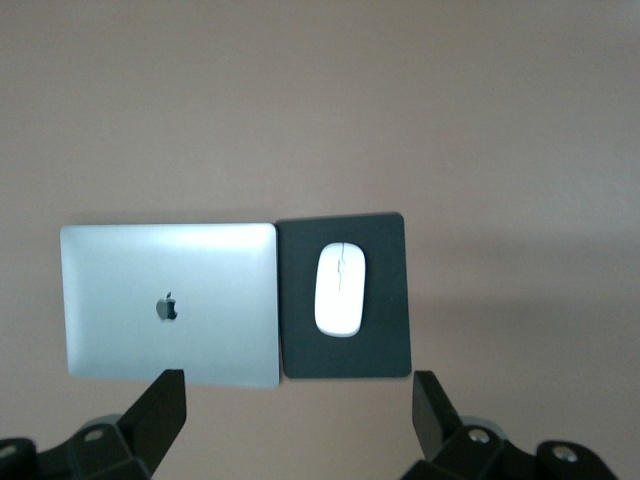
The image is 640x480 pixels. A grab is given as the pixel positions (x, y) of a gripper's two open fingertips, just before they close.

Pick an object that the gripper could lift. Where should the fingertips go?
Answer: [[308, 286], [372, 291]]

